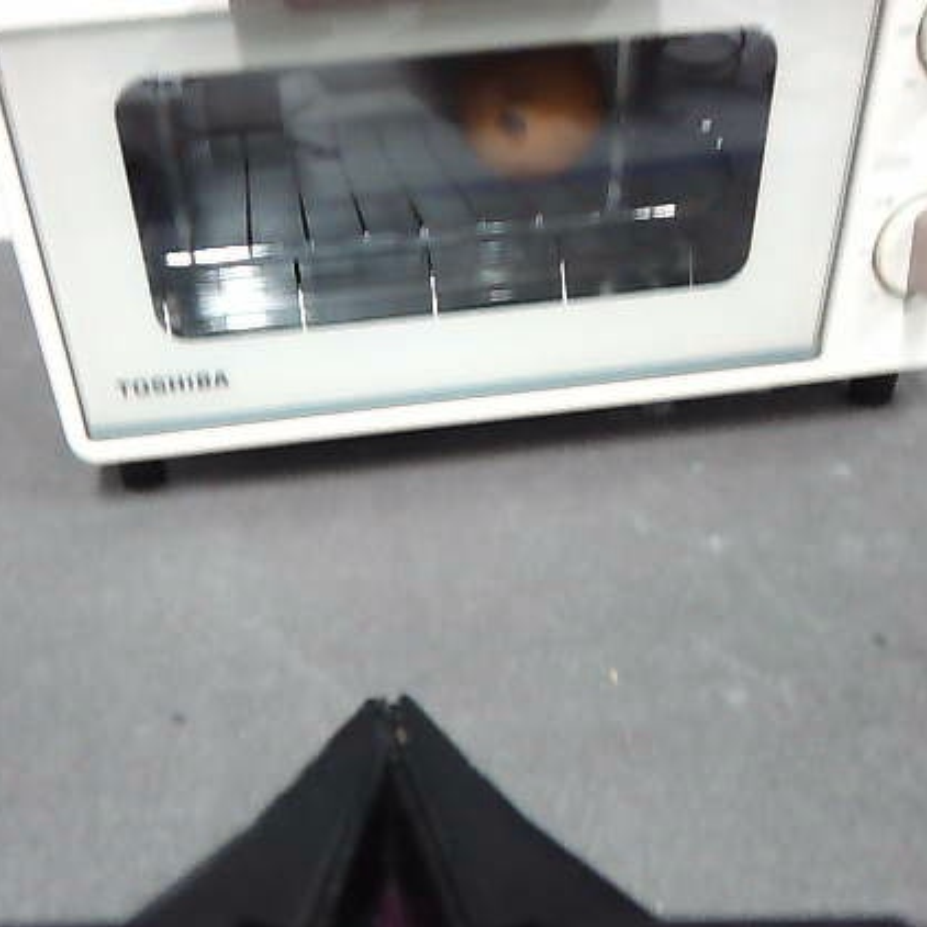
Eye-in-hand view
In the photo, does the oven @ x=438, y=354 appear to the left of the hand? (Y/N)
N
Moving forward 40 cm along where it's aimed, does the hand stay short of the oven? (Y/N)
N
